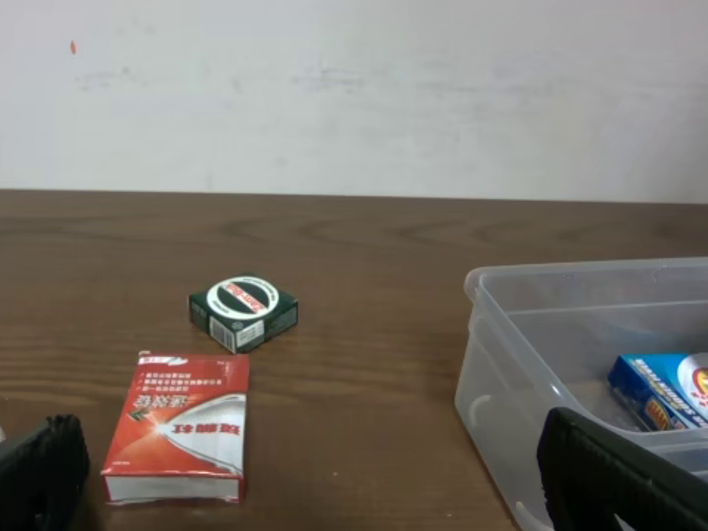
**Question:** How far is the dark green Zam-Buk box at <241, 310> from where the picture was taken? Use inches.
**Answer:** About 14.3 inches.

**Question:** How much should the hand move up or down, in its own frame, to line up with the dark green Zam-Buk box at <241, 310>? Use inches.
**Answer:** Down by 4.6 inches.

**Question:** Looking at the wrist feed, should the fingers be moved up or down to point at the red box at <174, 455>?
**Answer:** Down.

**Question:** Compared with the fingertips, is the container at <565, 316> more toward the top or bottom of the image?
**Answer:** Top.

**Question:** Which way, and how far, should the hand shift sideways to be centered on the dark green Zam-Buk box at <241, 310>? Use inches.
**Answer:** Left by 1.8 inches.

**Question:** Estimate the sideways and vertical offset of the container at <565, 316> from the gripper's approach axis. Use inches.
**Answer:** Right by 6.9 inches; down by 3.8 inches.

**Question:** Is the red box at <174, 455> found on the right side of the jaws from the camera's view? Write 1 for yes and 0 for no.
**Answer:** 0

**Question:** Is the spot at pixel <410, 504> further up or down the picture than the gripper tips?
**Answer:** Down.

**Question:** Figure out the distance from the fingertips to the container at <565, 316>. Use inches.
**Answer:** About 11.1 inches.

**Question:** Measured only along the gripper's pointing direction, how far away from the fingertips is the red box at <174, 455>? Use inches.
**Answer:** About 4.3 inches.

